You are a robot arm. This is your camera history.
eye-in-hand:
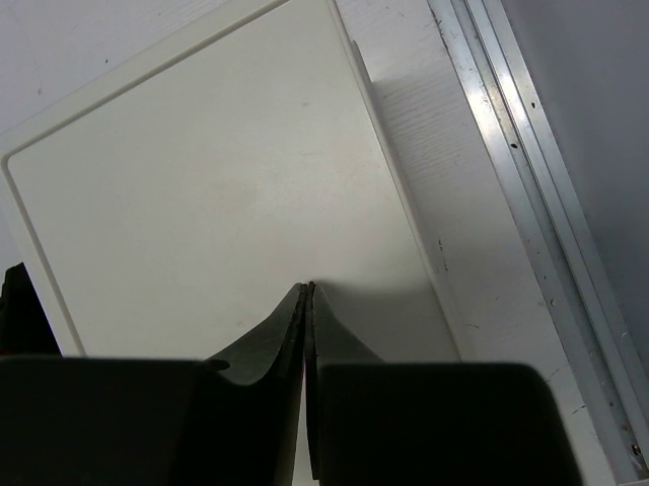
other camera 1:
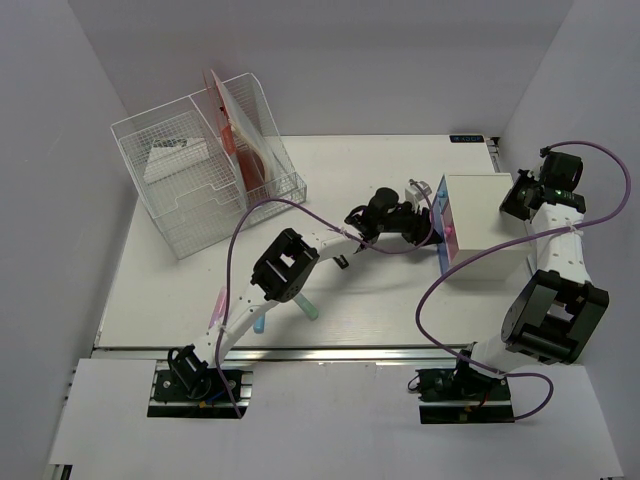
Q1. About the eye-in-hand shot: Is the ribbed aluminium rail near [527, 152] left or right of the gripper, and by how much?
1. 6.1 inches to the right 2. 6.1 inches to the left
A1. 1.

